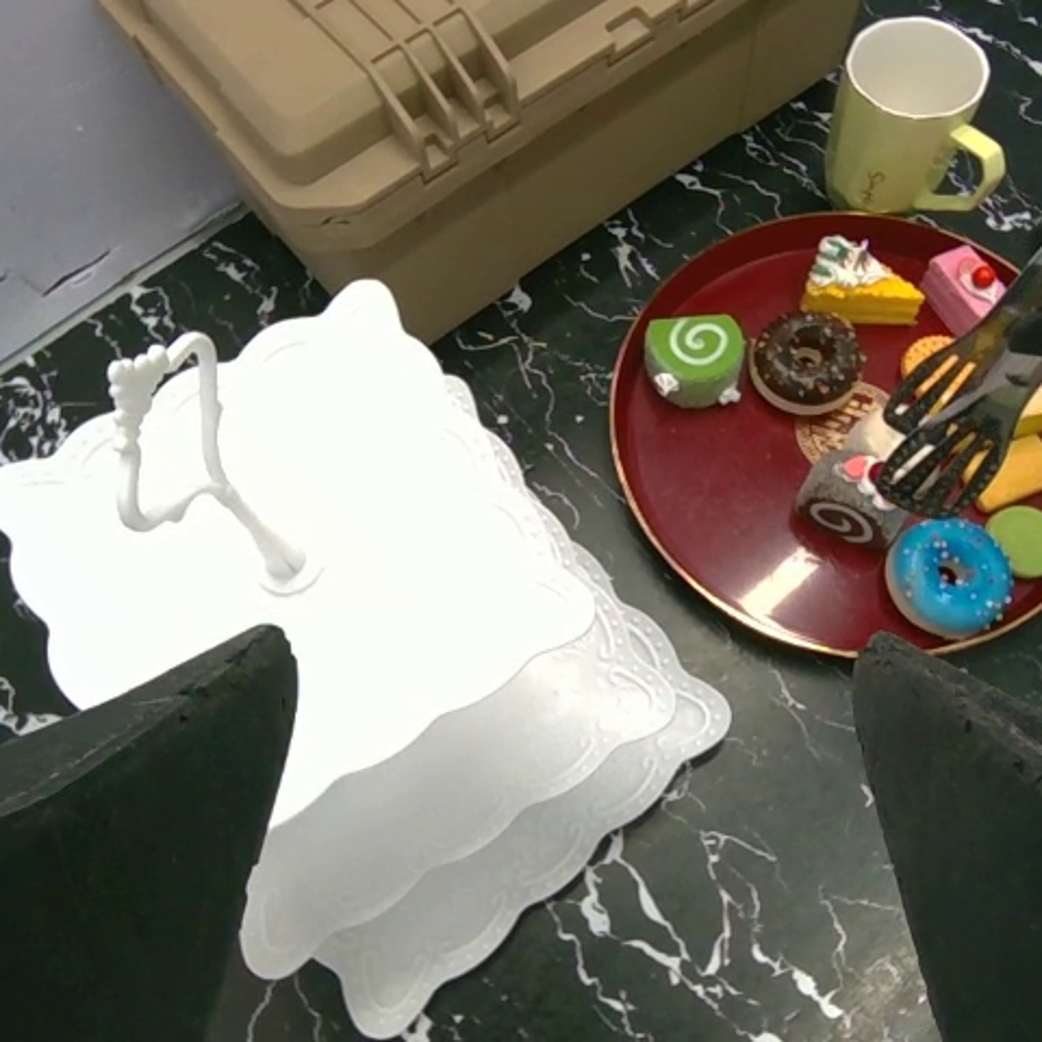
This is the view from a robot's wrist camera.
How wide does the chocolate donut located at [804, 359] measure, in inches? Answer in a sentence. In reality, the chocolate donut located at [804, 359] is 2.6 inches wide.
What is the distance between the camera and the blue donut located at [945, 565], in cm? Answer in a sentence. The blue donut located at [945, 565] appears at a camera distance of 53.0 centimetres.
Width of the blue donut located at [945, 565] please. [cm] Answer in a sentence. The blue donut located at [945, 565] measures 6.7 centimetres across.
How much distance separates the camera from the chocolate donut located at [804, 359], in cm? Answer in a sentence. The chocolate donut located at [804, 359] lies at roughly 57.8 centimetres from the camera.
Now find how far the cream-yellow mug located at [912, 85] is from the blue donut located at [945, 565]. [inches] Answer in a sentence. Taking depth into account, the blue donut located at [945, 565] and the cream-yellow mug located at [912, 85] are 11.6 inches apart.
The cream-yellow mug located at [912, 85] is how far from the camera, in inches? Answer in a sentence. Along the camera's viewing axis, the cream-yellow mug located at [912, 85] is 22.5 inches out.
